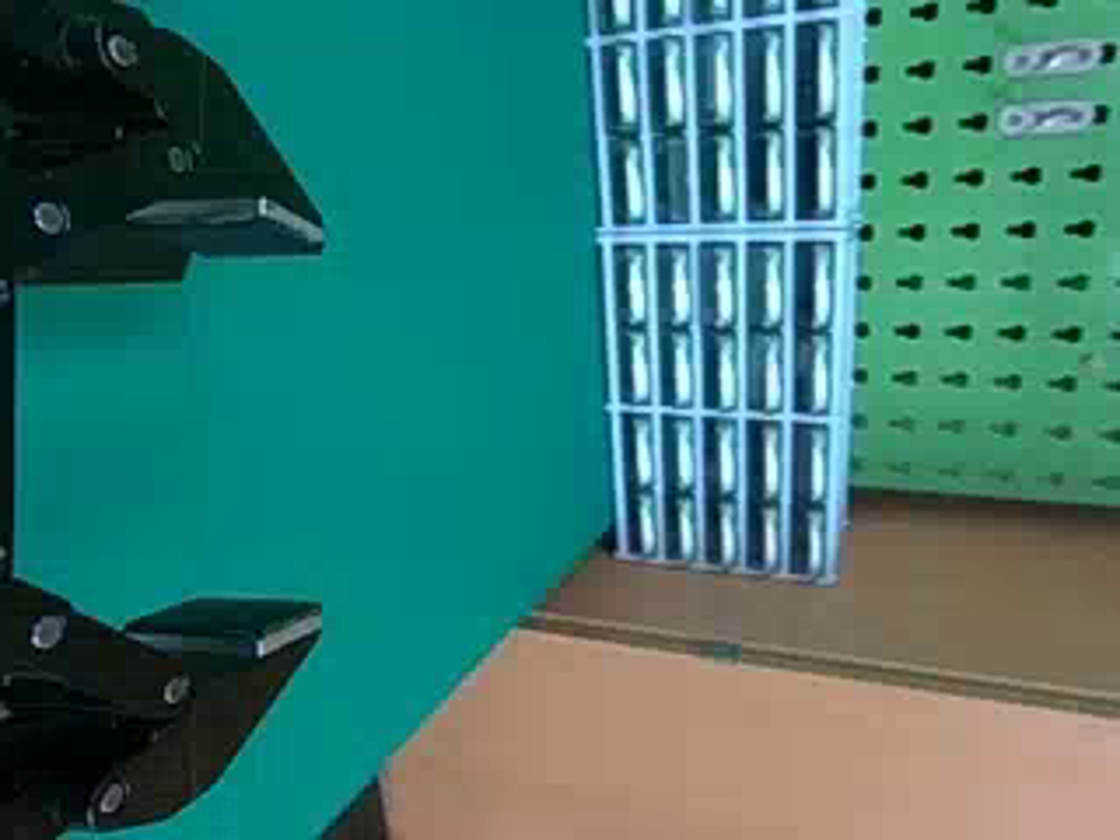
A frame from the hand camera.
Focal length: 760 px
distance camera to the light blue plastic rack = 63.9 centimeters
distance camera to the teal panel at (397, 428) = 45.0 centimeters
